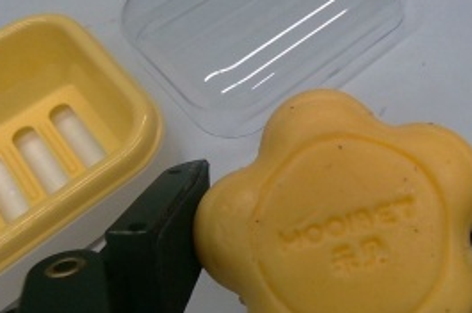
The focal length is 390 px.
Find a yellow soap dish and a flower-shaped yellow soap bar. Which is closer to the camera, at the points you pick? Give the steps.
Yellow soap dish: pixel (40, 123), depth: about 16.9 cm
Flower-shaped yellow soap bar: pixel (333, 226), depth: about 7.1 cm
Comparison: 7.1 < 16.9
Closer: flower-shaped yellow soap bar
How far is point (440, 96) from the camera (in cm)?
18.0
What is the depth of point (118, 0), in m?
0.217
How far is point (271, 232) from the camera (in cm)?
7.2
